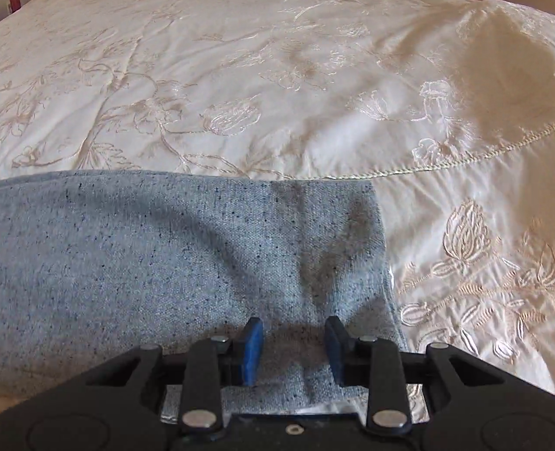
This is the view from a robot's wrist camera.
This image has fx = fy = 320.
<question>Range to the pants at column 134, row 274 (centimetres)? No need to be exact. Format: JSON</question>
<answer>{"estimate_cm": 16}</answer>
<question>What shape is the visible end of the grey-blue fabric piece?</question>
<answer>Its visible end is roughly rectangular.</answer>
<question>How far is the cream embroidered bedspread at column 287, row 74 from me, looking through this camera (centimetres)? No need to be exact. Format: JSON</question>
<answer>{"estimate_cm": 33}</answer>
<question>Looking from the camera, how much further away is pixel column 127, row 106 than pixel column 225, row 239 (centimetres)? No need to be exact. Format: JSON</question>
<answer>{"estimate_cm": 11}</answer>
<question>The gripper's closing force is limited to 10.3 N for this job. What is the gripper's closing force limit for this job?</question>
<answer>The closing force limit is 10.3 N.</answer>
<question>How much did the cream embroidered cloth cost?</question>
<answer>Can't tell from the photo.</answer>
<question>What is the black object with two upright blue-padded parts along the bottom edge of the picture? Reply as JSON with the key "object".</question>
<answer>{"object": "gripper"}</answer>
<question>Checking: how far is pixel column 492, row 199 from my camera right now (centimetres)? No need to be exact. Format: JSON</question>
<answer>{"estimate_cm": 22}</answer>
